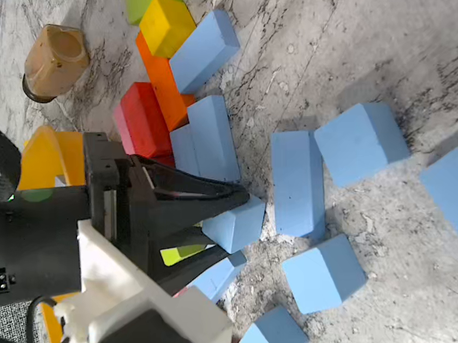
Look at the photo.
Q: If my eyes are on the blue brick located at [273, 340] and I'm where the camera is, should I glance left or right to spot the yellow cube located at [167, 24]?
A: Left
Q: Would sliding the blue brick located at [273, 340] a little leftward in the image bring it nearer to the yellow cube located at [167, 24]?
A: Yes
